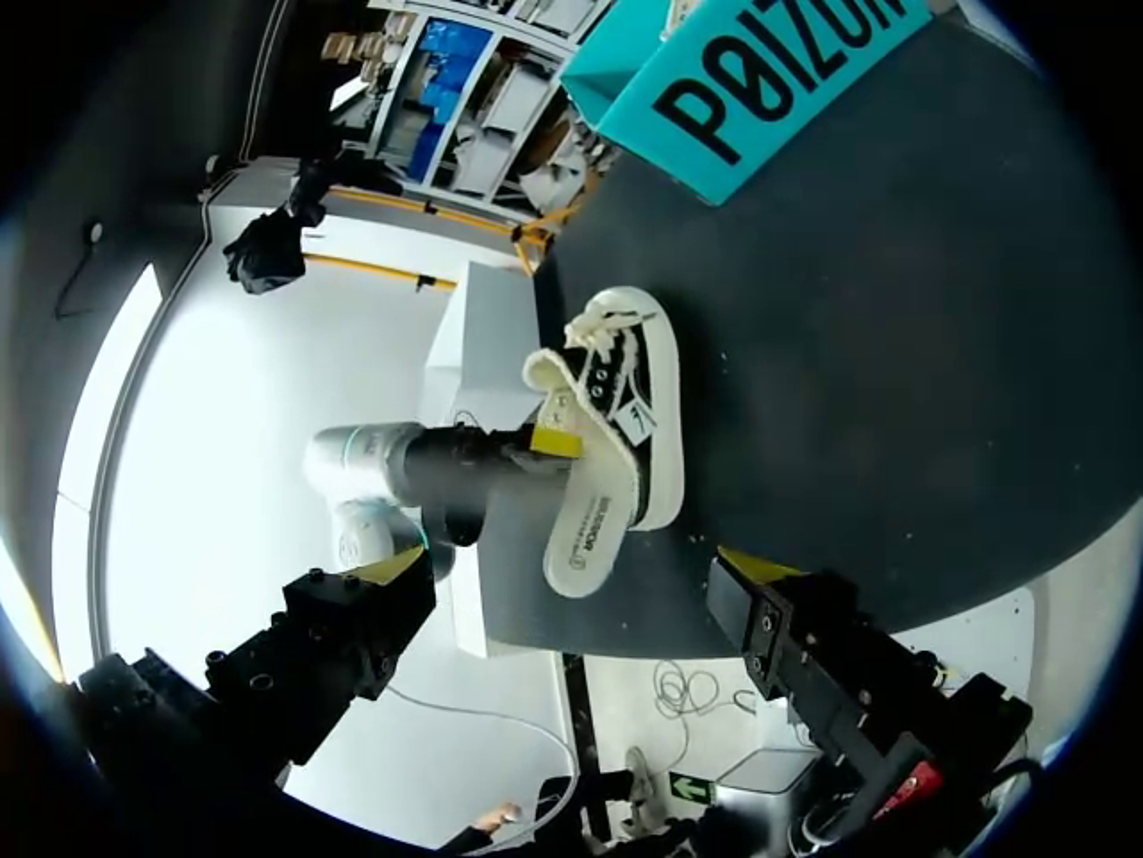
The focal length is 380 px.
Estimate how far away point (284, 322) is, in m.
1.517
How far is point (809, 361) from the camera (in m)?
0.235
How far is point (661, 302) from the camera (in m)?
0.389
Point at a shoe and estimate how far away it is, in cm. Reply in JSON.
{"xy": [617, 361], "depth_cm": 33.7}
